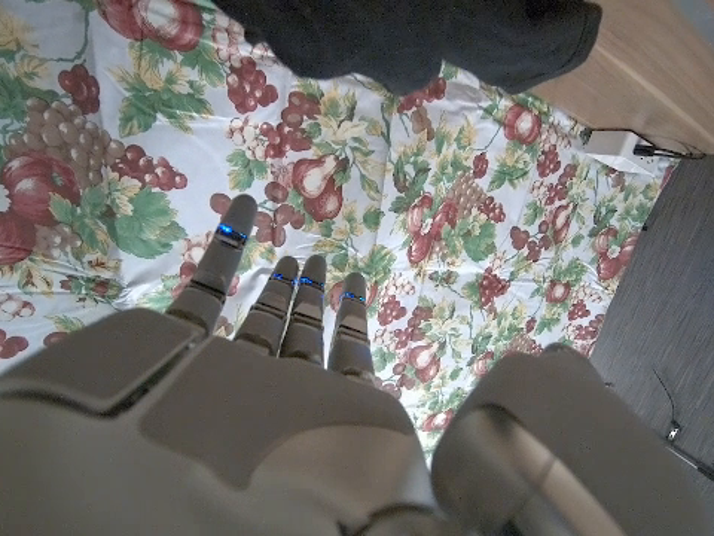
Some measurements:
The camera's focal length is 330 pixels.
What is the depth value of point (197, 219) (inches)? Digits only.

17.0

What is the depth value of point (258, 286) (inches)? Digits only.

20.2

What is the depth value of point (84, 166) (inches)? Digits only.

14.2

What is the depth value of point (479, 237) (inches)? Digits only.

25.7

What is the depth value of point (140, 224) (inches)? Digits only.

15.3

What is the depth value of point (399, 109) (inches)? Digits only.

19.2

